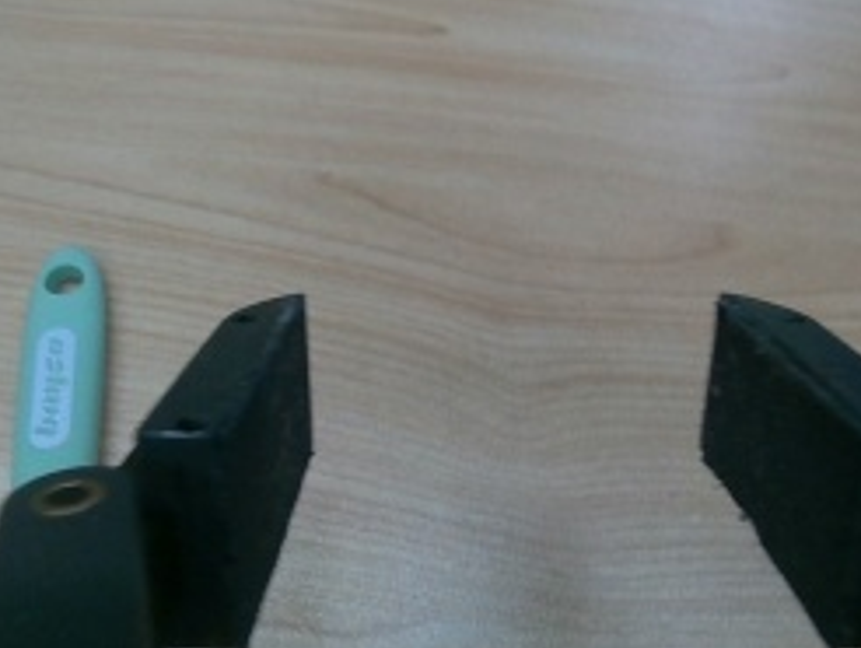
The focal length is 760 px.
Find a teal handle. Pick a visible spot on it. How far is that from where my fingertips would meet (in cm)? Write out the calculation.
Where the fingertips would meet: pixel (506, 359), depth ≈ 11.2 cm
Teal handle: pixel (64, 355), depth ≈ 14.2 cm
Forward = object depth - fingertip depth = 14.2 - 11.2 = 3.0 cm
Right of the fingertips ≈ -8.0 cm
Down from the fingertips ≈ 0.2 cm
Distance = √(forward² + right² + down²) = √(3.0² + (-8.0)² + 0.2²) = 8.5 cm
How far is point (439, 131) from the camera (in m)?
0.19
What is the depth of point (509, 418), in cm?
15.1
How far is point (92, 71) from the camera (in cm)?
18.9
